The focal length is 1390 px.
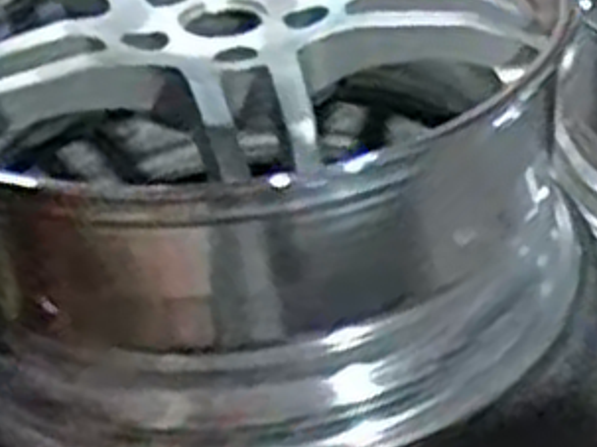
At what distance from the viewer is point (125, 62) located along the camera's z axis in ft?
3.004

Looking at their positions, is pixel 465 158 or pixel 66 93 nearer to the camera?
pixel 465 158

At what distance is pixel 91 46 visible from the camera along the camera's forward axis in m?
0.936

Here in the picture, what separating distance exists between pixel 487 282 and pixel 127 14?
1.033 feet

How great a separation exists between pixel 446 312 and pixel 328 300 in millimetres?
84

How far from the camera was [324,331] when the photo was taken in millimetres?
853

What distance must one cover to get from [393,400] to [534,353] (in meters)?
0.111

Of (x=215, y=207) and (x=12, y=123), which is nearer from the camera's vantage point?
(x=215, y=207)

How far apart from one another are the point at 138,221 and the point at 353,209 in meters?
0.121

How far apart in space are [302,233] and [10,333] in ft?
0.726

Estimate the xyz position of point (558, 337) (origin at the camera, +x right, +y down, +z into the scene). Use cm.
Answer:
(17.7, 7.8, 94.2)

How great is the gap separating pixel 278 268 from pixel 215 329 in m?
0.062

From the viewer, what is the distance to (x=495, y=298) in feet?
3.009

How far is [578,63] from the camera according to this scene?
4.341 feet

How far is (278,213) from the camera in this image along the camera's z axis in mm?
793

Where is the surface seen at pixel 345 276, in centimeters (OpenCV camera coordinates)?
(2.9, 3.2, 83.4)

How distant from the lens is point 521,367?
36.09 inches

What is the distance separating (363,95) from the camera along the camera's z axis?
120.4 cm

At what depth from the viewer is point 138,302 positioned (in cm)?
84.2

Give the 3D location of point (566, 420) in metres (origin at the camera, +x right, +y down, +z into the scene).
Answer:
(0.202, 0.149, 1.042)
